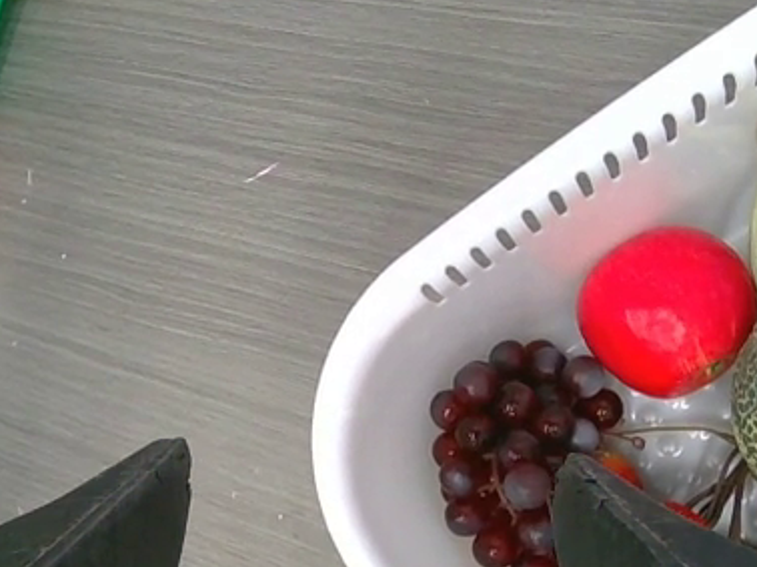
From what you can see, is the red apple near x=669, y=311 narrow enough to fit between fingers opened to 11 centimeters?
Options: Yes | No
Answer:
Yes
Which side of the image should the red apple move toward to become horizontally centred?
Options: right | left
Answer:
left
